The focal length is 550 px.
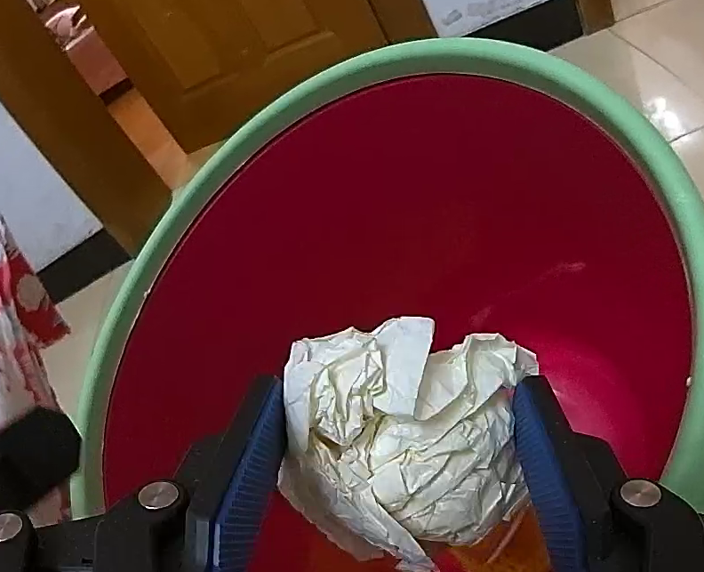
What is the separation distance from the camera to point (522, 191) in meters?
0.238

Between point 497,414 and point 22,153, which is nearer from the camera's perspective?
point 497,414

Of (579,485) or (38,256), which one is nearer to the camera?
(579,485)

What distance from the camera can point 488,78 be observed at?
198 mm

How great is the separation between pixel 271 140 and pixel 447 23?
3.517 feet

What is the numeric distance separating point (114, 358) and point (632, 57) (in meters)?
1.243

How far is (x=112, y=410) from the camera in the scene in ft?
0.726

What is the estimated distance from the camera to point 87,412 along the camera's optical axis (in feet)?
0.694

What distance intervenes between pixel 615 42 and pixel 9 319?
52.38 inches

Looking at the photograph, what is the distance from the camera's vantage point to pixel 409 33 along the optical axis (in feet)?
3.760

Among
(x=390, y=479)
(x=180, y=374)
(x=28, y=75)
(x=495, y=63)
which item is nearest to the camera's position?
(x=390, y=479)

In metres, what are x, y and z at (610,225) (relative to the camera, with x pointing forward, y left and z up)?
(0.207, -0.105, 0.024)

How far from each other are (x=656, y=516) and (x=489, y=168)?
0.627 feet

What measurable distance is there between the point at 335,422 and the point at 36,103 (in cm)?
134.3

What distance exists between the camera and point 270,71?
147.2cm

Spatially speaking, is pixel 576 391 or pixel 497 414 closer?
pixel 497 414

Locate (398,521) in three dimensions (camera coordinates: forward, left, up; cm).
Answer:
(11.2, -0.9, -5.1)

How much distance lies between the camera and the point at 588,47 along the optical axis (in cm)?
115.8

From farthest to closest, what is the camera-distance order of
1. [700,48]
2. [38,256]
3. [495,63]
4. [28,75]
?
[38,256], [28,75], [700,48], [495,63]

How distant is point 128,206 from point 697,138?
136.7 cm

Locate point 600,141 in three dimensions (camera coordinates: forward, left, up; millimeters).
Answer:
(172, -86, 49)

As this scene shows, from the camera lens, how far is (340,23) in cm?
132.7

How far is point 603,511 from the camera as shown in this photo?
0.074 m
